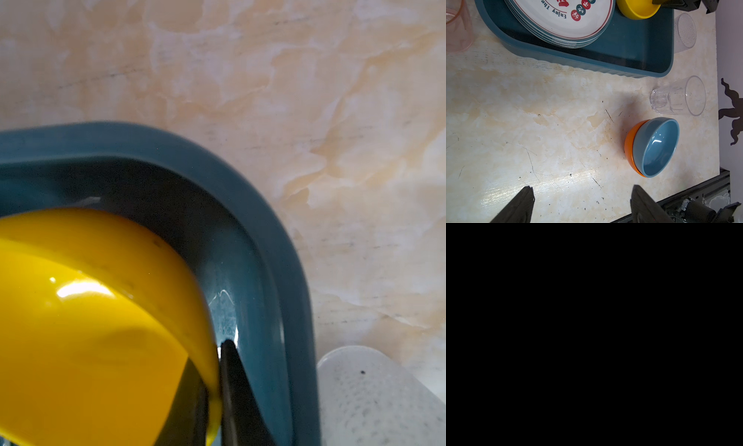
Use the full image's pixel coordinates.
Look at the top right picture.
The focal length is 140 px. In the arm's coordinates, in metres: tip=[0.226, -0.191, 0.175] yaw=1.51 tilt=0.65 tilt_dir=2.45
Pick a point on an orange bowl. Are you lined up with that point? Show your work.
Orange bowl: pixel (629, 146)
Spot straight below the gripper: (540, 151)
Gap right in the picture: about 0.165 m
Gap up in the picture: about 0.004 m
Picture right, in the arm's axes = (cos(yaw), sin(yaw)) = (cos(1.51), sin(1.51)) = (0.061, 0.998)
Picture up, in the arm's axes = (-sin(yaw), cos(yaw)) = (-0.998, 0.061)
Move = gap right * picture right + gap up * picture up = 0.165 * (0.061, 0.998) + 0.004 * (-0.998, 0.061) = (0.006, 0.165) m
Goal = tip + move = (0.226, -0.191) + (0.006, 0.165) = (0.232, -0.026) m
Distance to move = sqrt(0.006^2 + 0.165^2) = 0.165 m
Lined up (within 0.02 m)? 0.165 >= 0.02, so no
